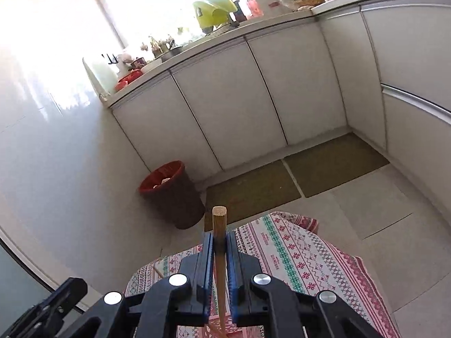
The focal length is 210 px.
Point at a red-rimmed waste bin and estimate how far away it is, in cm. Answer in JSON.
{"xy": [175, 198], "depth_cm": 100.3}
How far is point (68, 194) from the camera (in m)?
0.596
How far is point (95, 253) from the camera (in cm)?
62.7
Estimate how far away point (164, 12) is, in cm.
114.6
